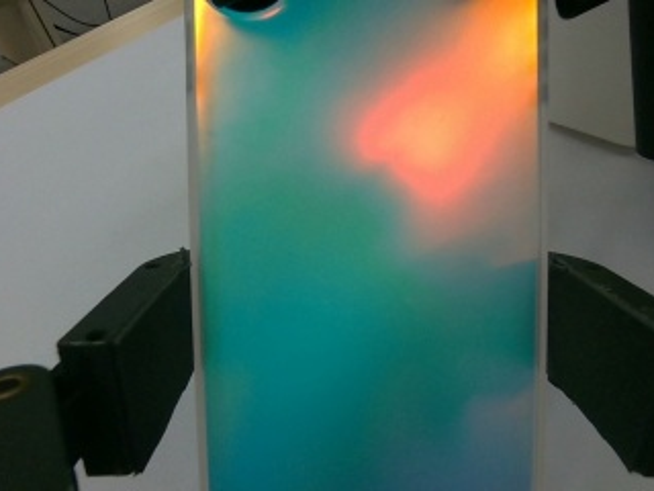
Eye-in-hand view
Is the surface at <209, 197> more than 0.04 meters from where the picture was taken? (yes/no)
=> Yes.
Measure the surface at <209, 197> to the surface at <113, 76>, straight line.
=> 0.314 meters.
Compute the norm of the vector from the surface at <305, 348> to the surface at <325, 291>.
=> 0.011 meters.
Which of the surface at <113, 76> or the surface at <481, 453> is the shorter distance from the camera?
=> The surface at <481, 453>.
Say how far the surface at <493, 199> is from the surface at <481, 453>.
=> 0.048 meters.
